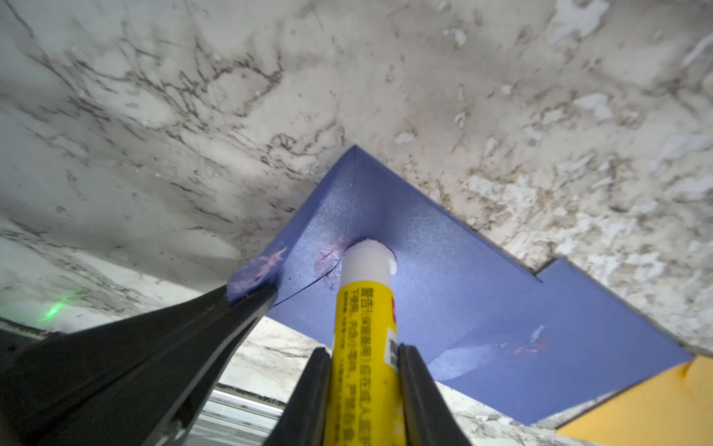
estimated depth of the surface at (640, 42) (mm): 78
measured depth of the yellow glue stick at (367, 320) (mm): 77
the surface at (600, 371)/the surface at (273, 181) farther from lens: surface at (600, 371)
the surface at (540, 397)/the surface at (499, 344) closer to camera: surface at (499, 344)
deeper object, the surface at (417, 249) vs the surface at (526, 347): surface at (526, 347)
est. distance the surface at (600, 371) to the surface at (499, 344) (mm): 69
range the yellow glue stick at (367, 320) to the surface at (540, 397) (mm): 180
